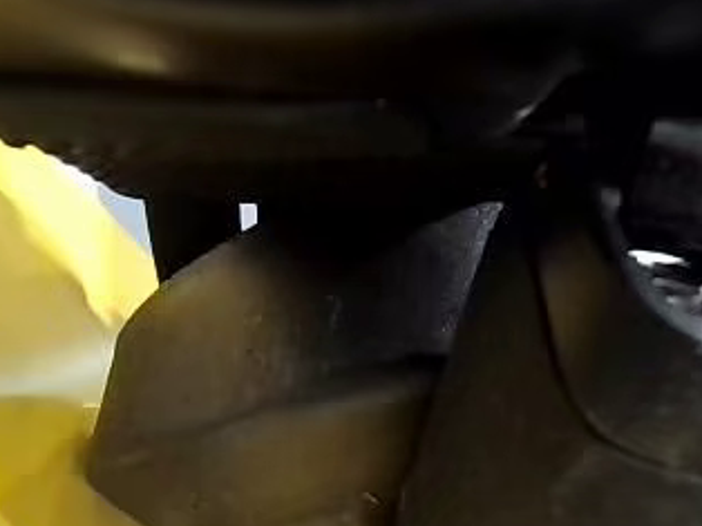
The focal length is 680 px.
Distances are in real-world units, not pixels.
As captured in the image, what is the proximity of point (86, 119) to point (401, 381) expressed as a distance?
0.127 ft

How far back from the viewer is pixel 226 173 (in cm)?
7.0

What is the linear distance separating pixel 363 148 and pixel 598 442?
0.03m

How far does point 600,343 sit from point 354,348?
1.17 inches

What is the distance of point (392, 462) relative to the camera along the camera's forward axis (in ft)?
0.24

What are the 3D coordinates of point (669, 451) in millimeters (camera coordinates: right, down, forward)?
(25, 15, 52)

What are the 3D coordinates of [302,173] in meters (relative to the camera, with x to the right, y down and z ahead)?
(-0.005, -0.009, 0.070)

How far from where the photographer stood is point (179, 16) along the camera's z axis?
0.05 m

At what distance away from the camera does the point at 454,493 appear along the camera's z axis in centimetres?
6.3

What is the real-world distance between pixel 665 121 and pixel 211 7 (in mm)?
36

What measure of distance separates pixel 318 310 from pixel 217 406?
18 mm

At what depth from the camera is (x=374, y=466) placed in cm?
7.5

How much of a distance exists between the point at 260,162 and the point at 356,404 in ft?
0.09

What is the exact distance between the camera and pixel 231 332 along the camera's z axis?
8.6cm

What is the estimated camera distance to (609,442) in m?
0.05

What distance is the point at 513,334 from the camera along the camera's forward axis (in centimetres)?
5.8

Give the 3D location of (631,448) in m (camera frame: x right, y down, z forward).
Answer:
(0.022, 0.015, 0.052)

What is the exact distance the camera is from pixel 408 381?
71 millimetres
